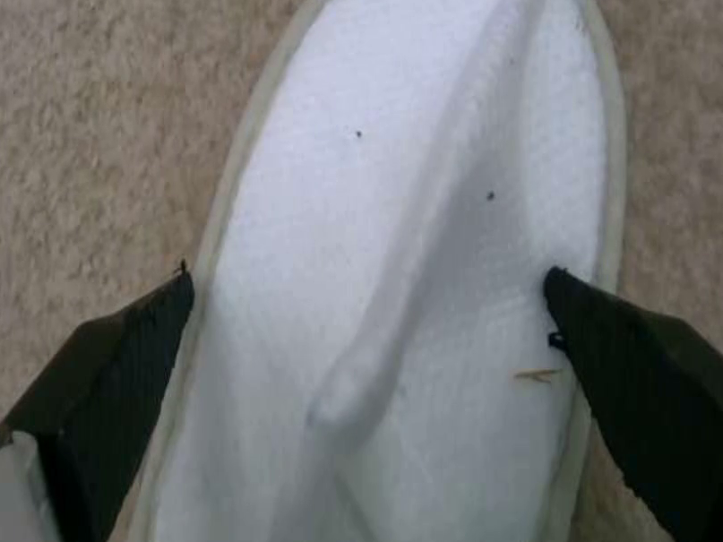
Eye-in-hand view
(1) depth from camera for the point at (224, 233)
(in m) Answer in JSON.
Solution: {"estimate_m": 0.140}
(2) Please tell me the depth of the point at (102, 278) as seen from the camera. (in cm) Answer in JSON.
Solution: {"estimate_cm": 15.3}
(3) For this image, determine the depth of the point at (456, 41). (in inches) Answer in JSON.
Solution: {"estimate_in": 5.5}
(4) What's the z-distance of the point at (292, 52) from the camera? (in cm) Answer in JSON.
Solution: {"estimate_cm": 15.1}
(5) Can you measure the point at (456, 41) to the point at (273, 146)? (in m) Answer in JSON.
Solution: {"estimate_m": 0.063}
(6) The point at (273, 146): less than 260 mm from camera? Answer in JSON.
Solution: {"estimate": true}
